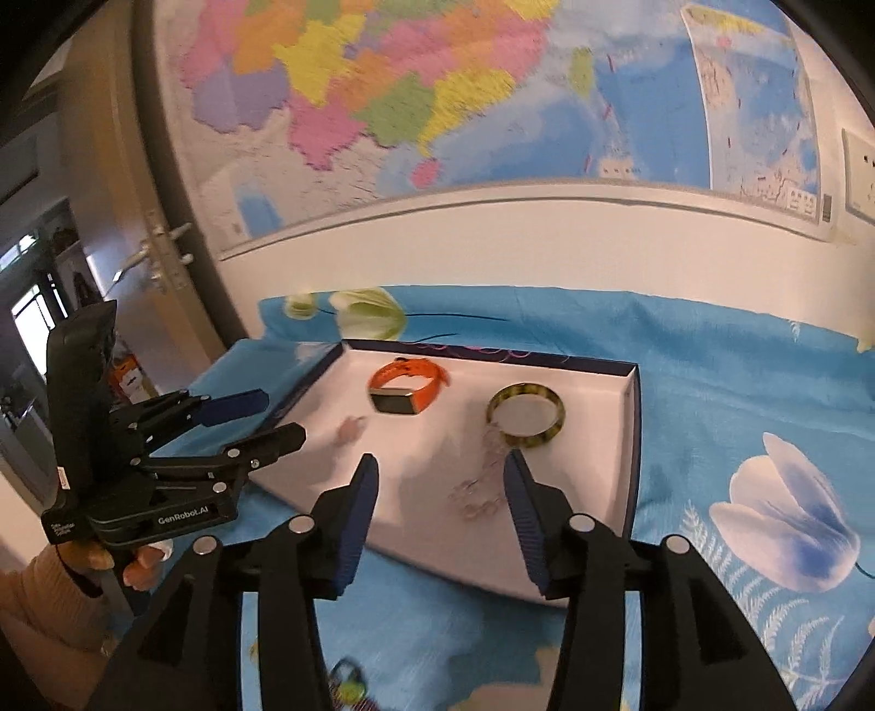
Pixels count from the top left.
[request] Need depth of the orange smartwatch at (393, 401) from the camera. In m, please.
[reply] It's roughly 0.282m from the lens.
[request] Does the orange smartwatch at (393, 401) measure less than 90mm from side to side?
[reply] Yes
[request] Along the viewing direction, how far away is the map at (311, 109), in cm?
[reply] 28.4cm.
